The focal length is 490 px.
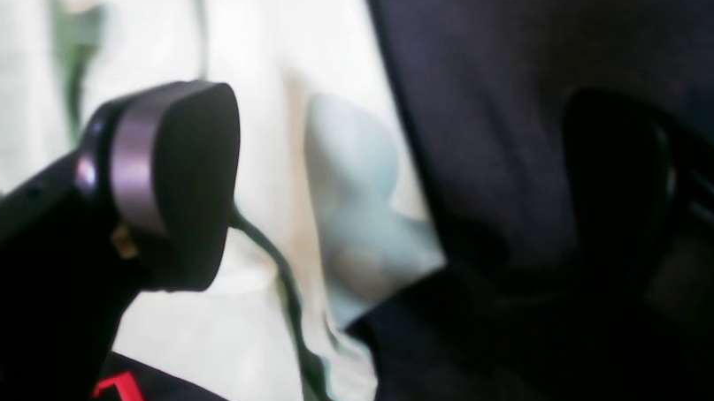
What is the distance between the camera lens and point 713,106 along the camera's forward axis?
0.076 m

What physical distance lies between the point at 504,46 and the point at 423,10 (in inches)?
0.87

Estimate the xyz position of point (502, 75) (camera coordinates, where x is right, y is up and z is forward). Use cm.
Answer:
(3.4, 2.9, 10.7)

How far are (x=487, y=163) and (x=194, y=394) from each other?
0.721ft

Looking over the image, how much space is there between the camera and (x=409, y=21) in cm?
11.5

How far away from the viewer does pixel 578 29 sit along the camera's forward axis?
0.094m

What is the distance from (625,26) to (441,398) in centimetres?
11.5

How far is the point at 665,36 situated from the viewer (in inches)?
3.31

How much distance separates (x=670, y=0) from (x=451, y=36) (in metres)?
0.046

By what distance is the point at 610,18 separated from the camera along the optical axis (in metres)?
0.090

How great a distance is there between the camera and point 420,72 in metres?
0.108

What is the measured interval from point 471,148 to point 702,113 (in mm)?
45

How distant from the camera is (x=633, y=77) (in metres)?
0.084

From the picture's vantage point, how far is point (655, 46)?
8.3 centimetres

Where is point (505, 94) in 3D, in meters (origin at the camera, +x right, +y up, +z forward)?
(0.034, 0.024, 0.107)

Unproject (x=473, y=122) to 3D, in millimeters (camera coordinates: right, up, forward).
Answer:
(27, 18, 107)

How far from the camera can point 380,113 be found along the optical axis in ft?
0.379
